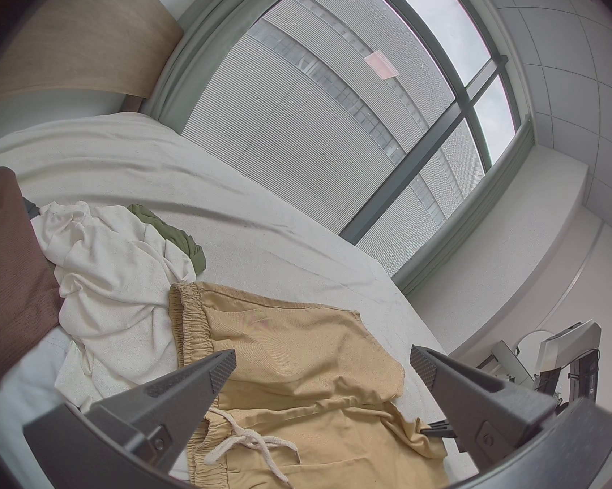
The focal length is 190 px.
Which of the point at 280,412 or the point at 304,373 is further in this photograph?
the point at 304,373

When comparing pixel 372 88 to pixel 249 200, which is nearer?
pixel 249 200

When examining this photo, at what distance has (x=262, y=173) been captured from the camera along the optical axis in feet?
3.693

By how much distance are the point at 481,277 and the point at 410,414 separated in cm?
182.5

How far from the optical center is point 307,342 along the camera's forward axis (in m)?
0.300

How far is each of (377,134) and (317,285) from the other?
47.53 inches

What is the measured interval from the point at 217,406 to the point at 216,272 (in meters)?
0.220

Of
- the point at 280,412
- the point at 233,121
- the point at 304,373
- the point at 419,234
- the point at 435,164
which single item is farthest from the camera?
the point at 419,234

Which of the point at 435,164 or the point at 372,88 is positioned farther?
the point at 435,164

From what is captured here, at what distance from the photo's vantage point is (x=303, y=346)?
0.895ft

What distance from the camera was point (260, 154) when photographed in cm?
106.5

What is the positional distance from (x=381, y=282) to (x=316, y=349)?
0.909 m

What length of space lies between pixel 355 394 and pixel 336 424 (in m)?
0.058

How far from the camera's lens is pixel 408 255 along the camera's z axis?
1682mm

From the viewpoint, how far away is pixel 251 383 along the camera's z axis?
0.157 m

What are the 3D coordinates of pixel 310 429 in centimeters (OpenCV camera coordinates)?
(0.1, 23.8, 17.5)

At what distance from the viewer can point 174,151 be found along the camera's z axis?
579 mm

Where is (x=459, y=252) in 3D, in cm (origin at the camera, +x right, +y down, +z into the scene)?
(161.1, 6.3, 160.9)

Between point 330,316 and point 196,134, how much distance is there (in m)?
1.145

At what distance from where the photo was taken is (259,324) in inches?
10.38

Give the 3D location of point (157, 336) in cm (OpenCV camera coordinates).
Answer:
(-14.3, 8.5, 13.9)

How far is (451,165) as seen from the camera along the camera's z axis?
129.8 cm

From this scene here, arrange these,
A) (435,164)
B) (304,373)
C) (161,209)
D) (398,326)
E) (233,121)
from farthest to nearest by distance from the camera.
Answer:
1. (435,164)
2. (233,121)
3. (398,326)
4. (161,209)
5. (304,373)
